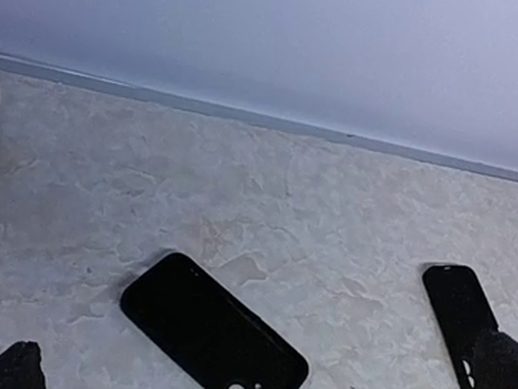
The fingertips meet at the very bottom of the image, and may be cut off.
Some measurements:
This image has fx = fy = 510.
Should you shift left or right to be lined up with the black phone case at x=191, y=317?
left
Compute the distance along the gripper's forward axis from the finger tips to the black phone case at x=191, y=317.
20.8 cm
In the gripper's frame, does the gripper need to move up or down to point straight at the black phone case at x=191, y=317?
down
